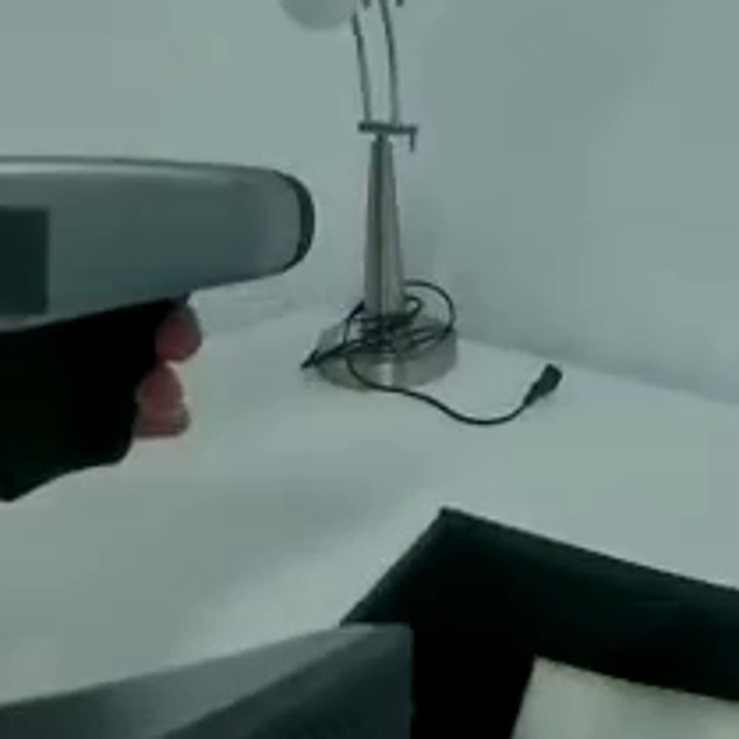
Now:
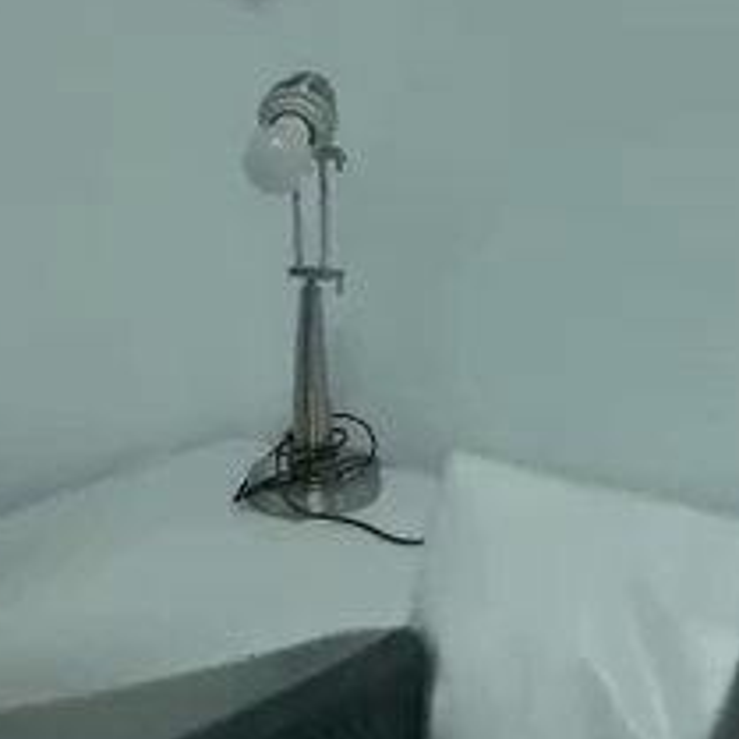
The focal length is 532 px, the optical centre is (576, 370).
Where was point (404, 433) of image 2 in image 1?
[487, 303]
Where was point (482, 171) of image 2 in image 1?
[576, 17]
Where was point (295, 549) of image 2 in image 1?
[361, 428]
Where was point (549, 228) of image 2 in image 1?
[652, 81]
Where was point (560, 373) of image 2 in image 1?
[656, 249]
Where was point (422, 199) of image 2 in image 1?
[509, 51]
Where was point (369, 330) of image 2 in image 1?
[451, 196]
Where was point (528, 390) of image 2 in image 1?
[619, 267]
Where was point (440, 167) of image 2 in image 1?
[529, 14]
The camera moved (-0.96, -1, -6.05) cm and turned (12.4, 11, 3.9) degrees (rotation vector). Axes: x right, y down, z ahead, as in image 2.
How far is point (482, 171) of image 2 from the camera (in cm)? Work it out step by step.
In image 1: (576, 17)
Lens distortion: too large to triangulate
Depth by eye ≈ 60.1 cm
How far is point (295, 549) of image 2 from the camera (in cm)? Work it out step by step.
In image 1: (361, 428)
Lens distortion: too large to triangulate
Depth by eye ≈ 44.3 cm
